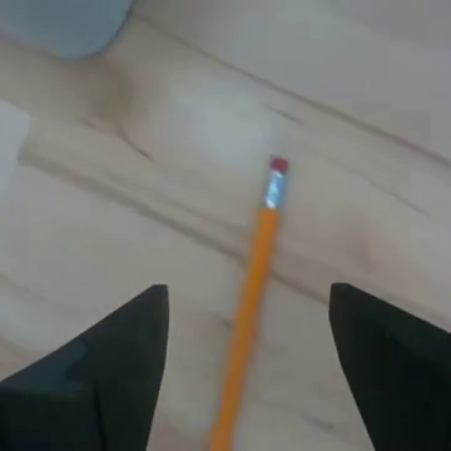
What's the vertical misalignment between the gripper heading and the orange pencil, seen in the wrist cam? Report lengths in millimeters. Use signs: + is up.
-45
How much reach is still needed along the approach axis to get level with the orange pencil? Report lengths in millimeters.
46
